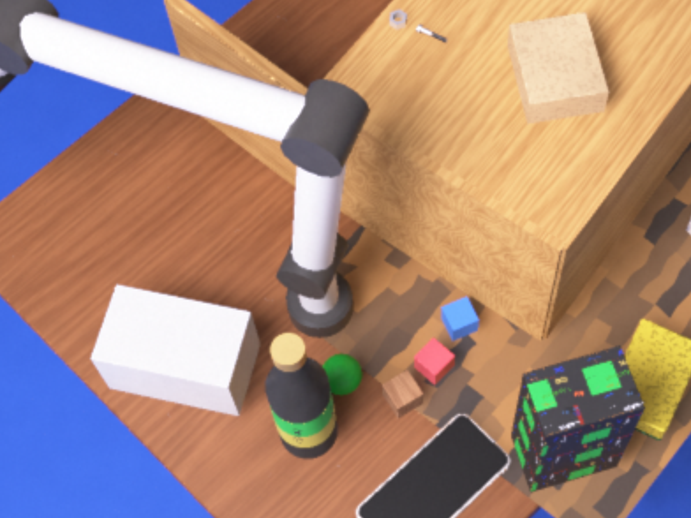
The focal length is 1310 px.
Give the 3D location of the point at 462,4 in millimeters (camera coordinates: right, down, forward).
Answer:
(117, -254, 1300)

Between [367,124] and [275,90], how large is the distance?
0.214 metres

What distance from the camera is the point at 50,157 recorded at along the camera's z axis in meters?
2.597

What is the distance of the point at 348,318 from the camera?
138.0 centimetres

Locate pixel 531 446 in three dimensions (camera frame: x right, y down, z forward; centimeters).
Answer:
(17.6, 17.7, 122.6)

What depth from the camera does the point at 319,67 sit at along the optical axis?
1538 millimetres

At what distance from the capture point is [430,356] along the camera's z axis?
52.83 inches

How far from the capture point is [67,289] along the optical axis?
1.432 m

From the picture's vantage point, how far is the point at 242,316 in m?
1.311

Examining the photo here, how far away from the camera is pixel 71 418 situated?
2.361m

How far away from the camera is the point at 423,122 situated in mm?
1244

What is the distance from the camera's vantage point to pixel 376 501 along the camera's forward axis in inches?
51.28

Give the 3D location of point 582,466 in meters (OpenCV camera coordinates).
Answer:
(0.232, 0.202, 1.268)
